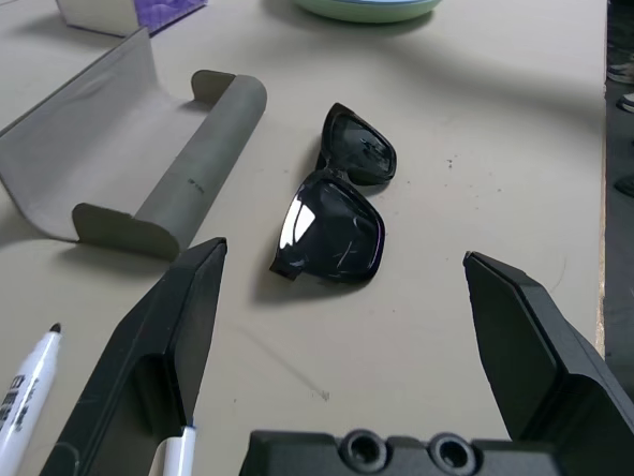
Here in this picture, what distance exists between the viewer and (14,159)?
200 millimetres

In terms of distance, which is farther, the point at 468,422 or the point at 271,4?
the point at 271,4

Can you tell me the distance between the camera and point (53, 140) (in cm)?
22.4

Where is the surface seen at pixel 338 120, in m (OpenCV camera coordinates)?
(0.014, -0.079, 0.286)

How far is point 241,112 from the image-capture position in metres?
0.281

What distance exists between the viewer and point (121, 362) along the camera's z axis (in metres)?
0.074

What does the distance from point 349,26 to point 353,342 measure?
0.381 meters

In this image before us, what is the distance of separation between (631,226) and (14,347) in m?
1.722

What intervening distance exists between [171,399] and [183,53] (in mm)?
375

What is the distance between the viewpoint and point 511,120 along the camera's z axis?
0.332 meters

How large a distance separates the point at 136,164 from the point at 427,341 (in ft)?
0.663

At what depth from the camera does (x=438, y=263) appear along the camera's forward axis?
0.220m

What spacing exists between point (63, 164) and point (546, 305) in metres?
0.246

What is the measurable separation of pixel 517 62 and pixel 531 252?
10.25 inches

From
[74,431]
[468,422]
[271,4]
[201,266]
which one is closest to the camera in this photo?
[74,431]

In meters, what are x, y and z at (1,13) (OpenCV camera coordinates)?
(-0.316, -0.225, 0.414)

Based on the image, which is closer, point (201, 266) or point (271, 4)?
point (201, 266)

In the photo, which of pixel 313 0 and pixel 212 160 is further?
pixel 313 0

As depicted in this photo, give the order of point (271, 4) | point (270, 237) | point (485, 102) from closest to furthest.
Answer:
point (270, 237) → point (485, 102) → point (271, 4)

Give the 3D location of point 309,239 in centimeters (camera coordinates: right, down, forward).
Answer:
(-0.4, 0.1, 21.7)

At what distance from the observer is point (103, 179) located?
9.78 inches

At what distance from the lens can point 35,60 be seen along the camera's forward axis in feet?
1.145

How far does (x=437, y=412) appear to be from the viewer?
16.7 cm
